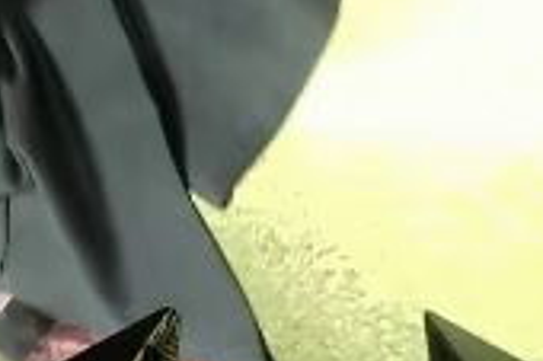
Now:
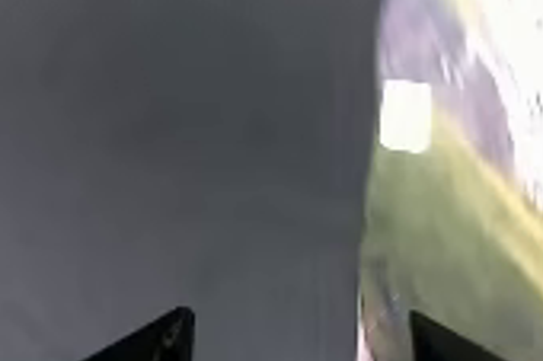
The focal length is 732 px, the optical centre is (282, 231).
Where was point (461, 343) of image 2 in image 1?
on the gripper
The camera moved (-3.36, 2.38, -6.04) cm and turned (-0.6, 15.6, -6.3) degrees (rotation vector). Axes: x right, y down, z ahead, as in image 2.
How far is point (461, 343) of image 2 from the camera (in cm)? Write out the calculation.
Match in image 1: it moves with the camera, so can't triangulate
Estimated depth ≈ 14.4 cm
